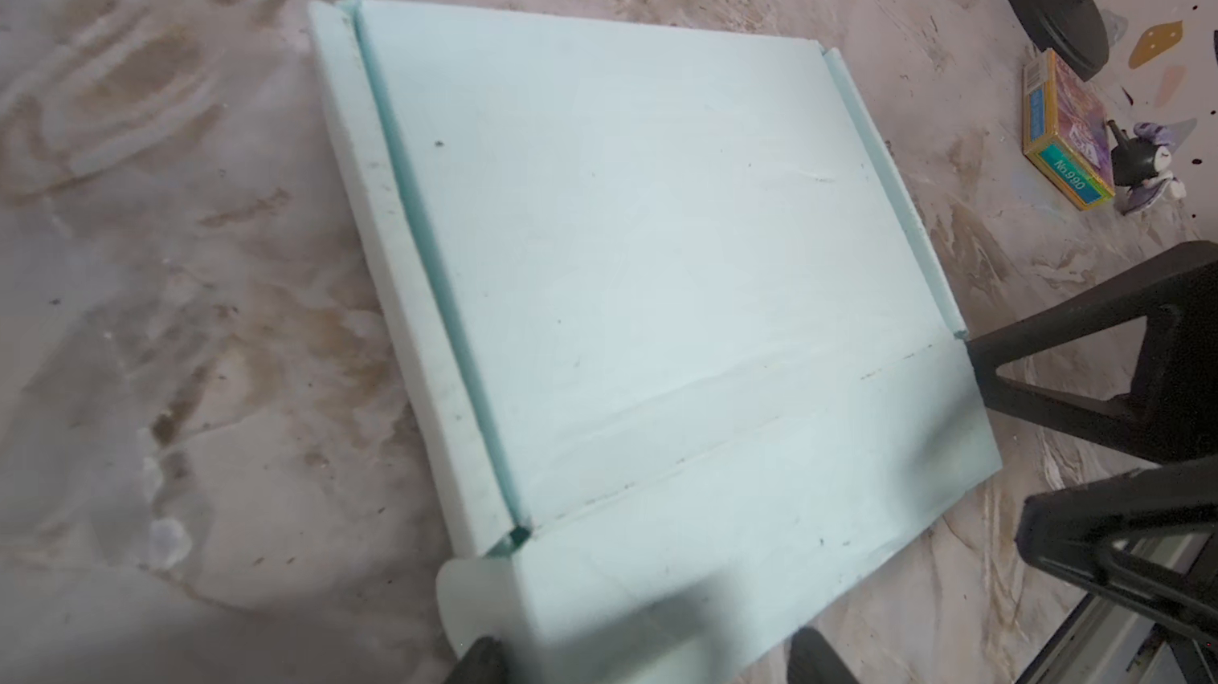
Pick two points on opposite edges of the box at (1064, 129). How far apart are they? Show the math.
Real size ≈ 9.4 cm
Edge pixels: (1058, 58), (1071, 201)
Size in pixels = √((1071 − 1058)² + (201 − 58)²) = 144 px
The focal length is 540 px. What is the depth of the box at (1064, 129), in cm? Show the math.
Distance from the camera = focal length × real size ÷ size in pixels = 540 × 9.4 ÷ 144 = 35.2 cm
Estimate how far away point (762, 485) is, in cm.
11.9
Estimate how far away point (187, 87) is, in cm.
12.5
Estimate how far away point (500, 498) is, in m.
0.09
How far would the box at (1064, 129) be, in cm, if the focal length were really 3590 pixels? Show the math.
Distance from the camera = focal length × real size ÷ size in pixels = 3590 × 9.4 ÷ 144 = 234.3 cm
